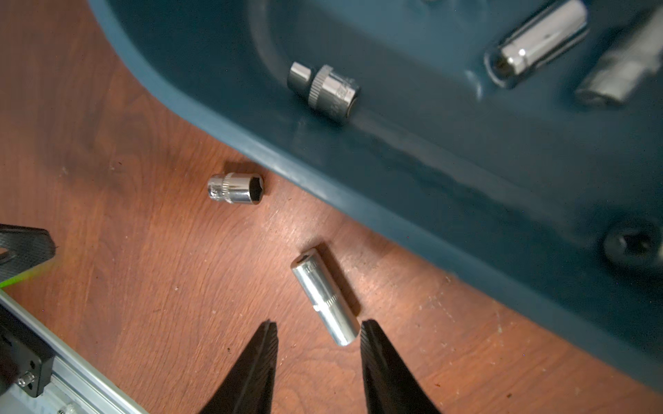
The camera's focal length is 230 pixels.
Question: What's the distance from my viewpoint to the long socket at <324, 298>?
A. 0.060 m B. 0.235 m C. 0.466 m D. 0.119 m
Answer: D.

